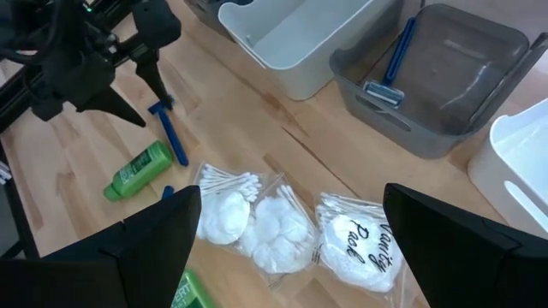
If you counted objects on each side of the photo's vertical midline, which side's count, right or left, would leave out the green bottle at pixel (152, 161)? Right
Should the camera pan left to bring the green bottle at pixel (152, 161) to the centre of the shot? Yes
